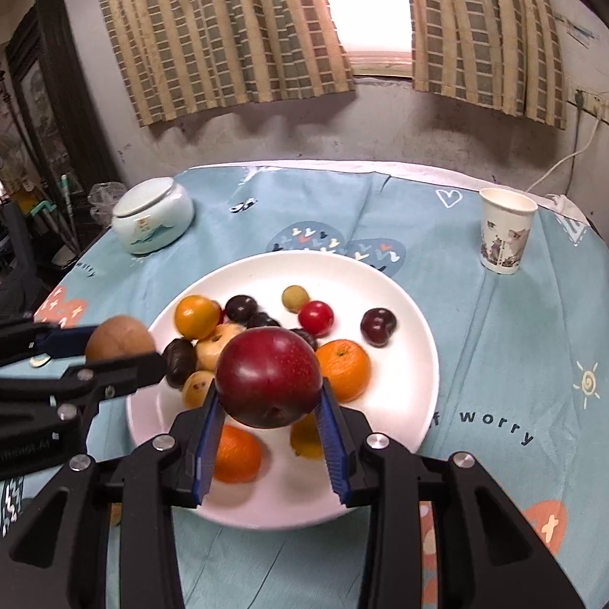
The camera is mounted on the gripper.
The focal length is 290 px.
Sweeping the paper cup at pixel (508, 212) closer to the dark red fruit at pixel (317, 316): fingers go on which side of the paper cup at pixel (508, 212), right or left, in the camera view?
right
If both were identical tools, which would look larger to this wrist camera, the red apple at pixel (269, 380) or the dark red fruit at pixel (317, 316)?
the red apple
If the camera had to face away from the paper cup at pixel (508, 212), which way would it rotate, left or right?
left
If the red apple at pixel (269, 380) were packed so it is in the same image column as the brown fruit at pixel (120, 337), would that mean pushing it left?
yes
Suppose a hand passes sideways just in front of the lens, blocking the red apple at pixel (269, 380) earlier than the brown fruit at pixel (120, 337). From which side, left or right, did it enter?
right
